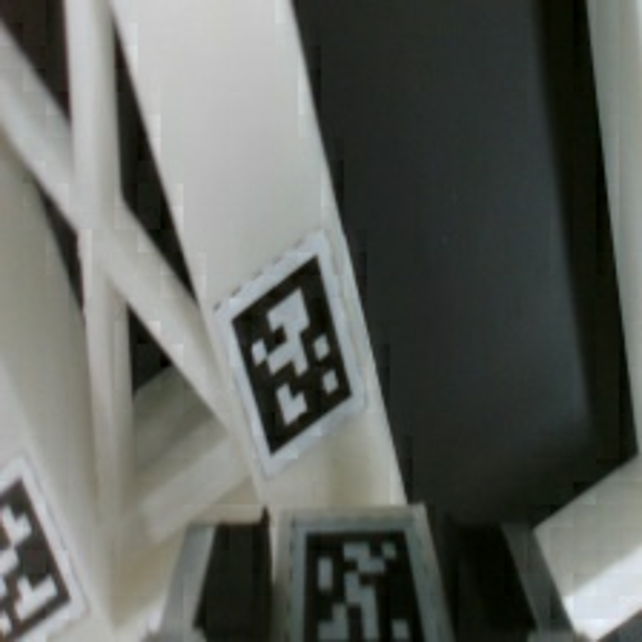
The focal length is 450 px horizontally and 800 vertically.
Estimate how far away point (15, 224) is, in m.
0.110
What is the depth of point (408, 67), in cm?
18.4
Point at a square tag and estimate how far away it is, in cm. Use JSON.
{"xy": [288, 345], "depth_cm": 9.9}
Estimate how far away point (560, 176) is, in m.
0.197
